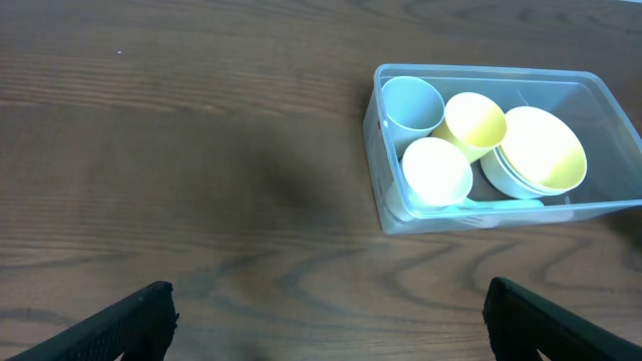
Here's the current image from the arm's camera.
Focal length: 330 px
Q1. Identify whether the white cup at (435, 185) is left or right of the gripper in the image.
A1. Right.

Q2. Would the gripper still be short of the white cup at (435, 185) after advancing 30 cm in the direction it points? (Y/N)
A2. N.

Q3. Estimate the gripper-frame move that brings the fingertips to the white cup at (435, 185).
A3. Right by 11.0 cm, down by 7.2 cm and forward by 21.5 cm.

